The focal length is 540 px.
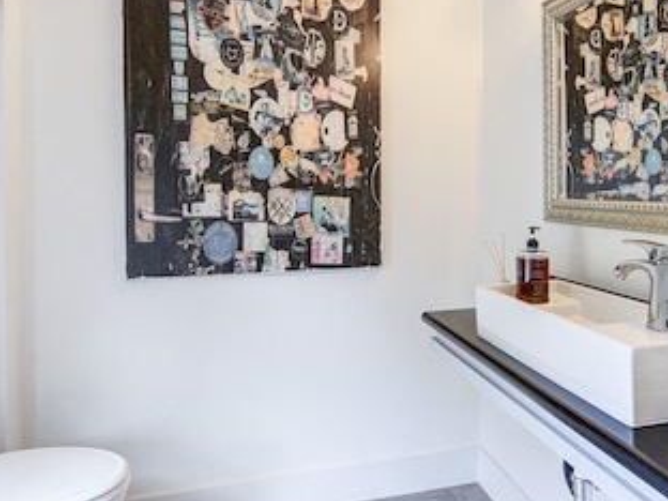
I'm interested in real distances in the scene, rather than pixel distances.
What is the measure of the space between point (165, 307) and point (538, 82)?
1507 millimetres

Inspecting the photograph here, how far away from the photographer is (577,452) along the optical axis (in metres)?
1.03

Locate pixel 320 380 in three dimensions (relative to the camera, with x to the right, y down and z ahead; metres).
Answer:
(-0.04, 0.48, 2.16)

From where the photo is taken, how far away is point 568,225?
158 cm

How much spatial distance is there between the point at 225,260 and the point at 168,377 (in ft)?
1.52

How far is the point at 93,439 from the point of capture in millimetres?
2028

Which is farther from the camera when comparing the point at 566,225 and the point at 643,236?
the point at 566,225

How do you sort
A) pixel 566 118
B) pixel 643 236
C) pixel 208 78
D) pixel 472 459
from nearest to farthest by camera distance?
1. pixel 643 236
2. pixel 566 118
3. pixel 208 78
4. pixel 472 459

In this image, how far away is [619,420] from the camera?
945 millimetres

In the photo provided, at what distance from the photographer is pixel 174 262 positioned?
195cm

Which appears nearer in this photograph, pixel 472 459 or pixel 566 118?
pixel 566 118

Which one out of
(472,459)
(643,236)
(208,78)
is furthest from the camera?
(472,459)

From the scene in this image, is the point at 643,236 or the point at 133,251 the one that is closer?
the point at 643,236

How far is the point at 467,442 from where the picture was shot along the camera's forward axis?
232 centimetres

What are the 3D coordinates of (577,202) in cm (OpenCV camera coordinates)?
(72, -15, 151)

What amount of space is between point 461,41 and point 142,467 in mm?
1989

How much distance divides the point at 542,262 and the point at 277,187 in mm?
1006

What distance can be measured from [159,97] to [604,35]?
1.43 m

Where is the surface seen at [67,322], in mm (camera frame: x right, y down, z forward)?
(-886, 224, 1973)

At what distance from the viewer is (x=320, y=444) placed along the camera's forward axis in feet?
7.18

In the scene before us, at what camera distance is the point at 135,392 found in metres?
2.03

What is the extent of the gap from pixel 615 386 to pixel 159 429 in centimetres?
161

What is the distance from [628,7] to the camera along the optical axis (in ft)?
4.09
